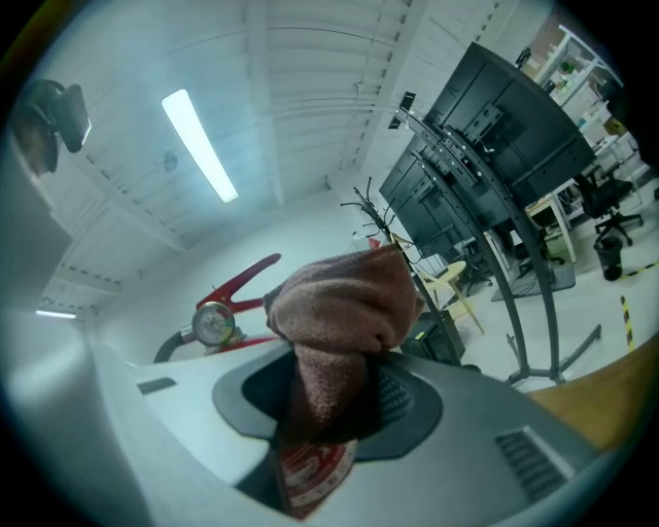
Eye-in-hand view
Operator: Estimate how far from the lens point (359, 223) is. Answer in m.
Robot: Roughly 2.245 m from the viewpoint.
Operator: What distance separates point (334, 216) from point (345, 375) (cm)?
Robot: About 243.5 cm, straight-line.
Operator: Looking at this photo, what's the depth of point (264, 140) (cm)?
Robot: Roughly 131.4 cm from the viewpoint.
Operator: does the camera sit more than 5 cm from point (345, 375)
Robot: Yep
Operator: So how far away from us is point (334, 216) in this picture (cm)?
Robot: 238.3 cm or so.
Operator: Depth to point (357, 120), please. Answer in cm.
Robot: It's roughly 171.4 cm from the lens.
